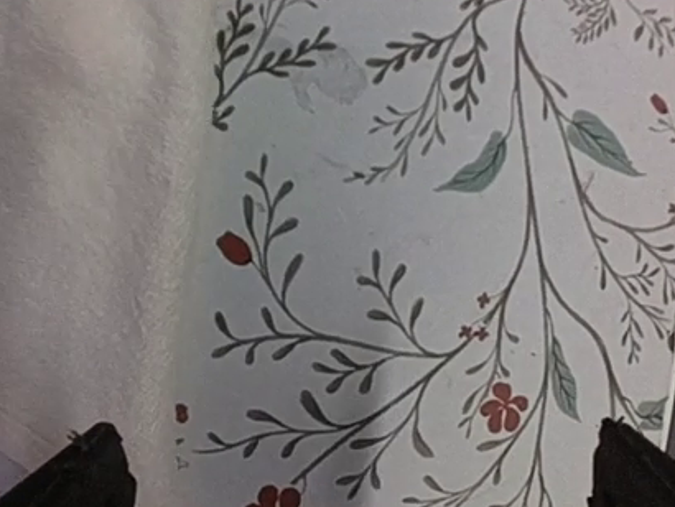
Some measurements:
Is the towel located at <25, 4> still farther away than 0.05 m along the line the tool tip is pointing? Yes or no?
Yes.
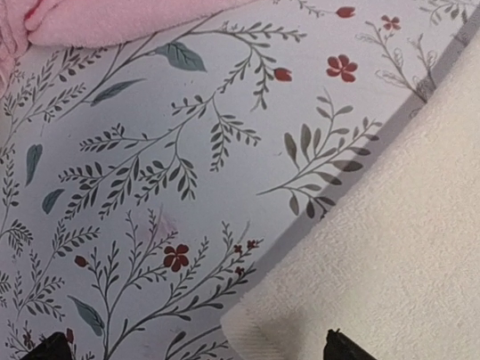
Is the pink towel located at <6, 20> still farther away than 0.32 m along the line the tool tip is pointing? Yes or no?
No.
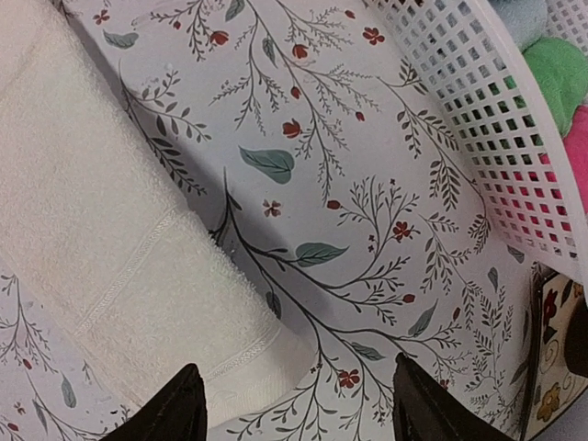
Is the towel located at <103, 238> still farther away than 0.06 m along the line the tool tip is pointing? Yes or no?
Yes.
